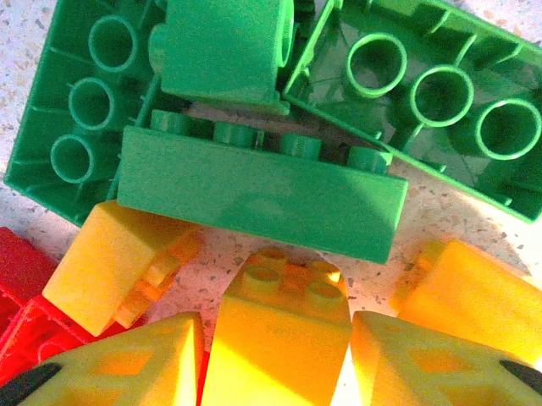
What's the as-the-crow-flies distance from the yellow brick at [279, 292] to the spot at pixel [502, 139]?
65 mm

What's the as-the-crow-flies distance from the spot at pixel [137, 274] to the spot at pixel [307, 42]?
68 mm

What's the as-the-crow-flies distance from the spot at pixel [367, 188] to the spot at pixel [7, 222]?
131 mm

